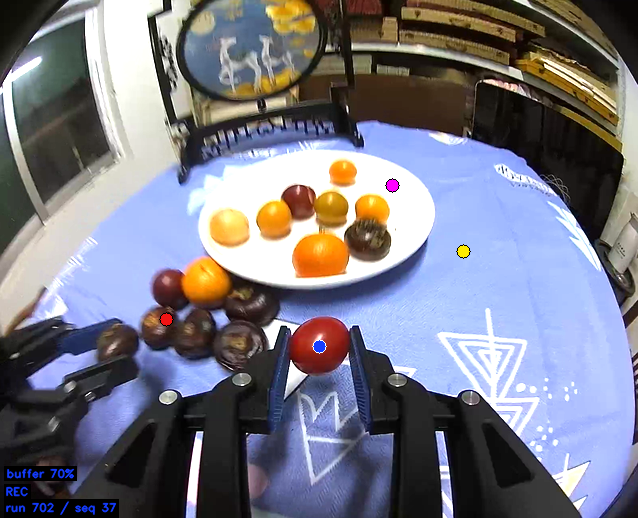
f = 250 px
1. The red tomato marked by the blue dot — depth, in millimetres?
107 mm
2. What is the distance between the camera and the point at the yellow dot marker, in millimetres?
229 mm
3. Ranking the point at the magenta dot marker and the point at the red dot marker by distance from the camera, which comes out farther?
The point at the magenta dot marker
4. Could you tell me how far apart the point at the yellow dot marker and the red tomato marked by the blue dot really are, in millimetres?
201 mm
